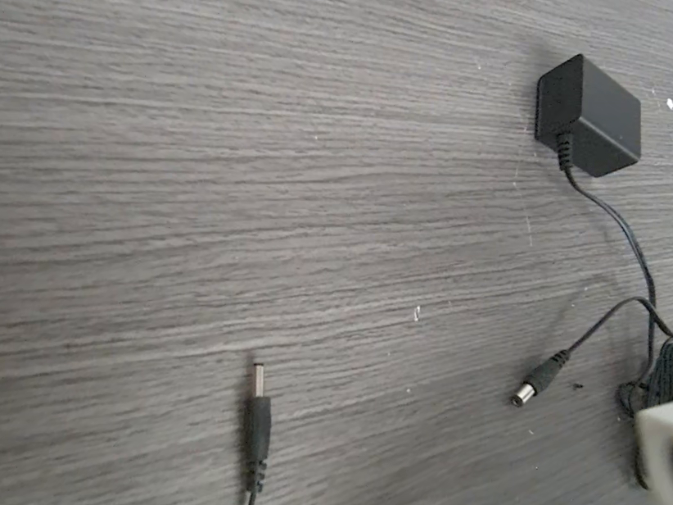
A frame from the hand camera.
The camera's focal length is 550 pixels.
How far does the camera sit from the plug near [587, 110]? 25.7cm.
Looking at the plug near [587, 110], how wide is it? 5.4cm.
